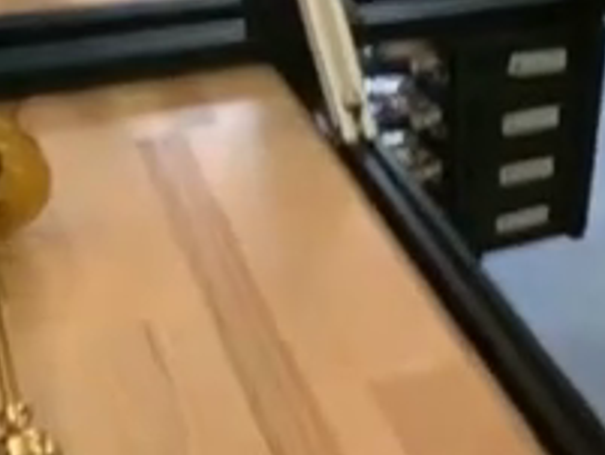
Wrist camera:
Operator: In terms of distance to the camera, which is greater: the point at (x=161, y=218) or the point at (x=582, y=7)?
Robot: The point at (x=582, y=7) is the more distant one.
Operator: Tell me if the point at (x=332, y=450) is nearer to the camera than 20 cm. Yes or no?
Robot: no
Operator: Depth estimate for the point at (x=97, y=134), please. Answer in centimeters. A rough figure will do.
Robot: Looks like 59 cm.
